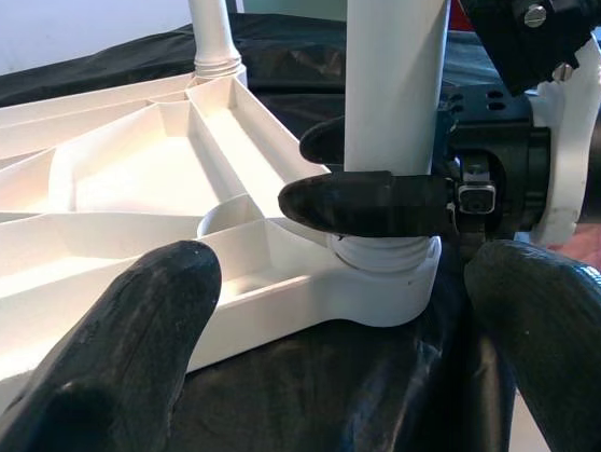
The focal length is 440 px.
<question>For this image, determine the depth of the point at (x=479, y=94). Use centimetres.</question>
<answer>16.8 cm</answer>
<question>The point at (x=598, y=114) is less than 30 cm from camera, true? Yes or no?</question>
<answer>yes</answer>
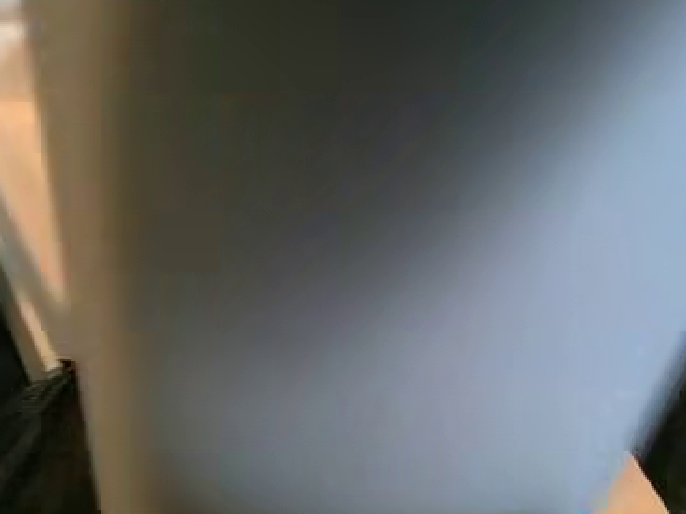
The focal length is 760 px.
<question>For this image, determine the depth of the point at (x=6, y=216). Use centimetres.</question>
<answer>23.2 cm</answer>
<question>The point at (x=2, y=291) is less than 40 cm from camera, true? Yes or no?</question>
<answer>yes</answer>
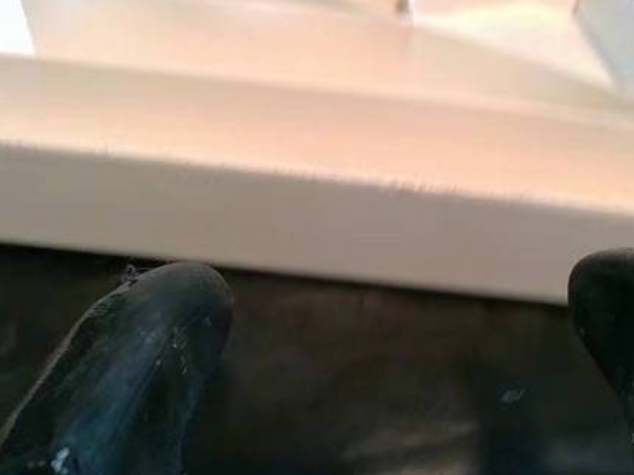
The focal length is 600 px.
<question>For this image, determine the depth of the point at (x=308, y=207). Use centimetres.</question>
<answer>13.3 cm</answer>
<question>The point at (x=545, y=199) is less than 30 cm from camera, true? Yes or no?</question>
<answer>yes</answer>
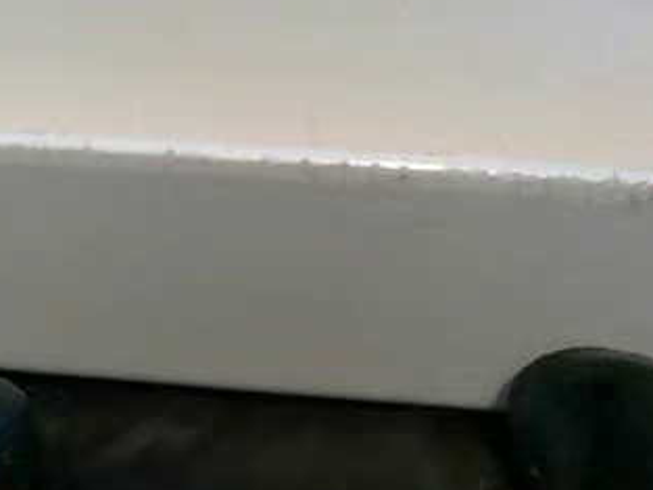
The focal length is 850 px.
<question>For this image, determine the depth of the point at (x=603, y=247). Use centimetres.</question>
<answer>8.8 cm</answer>
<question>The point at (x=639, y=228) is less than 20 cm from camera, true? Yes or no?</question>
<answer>yes</answer>
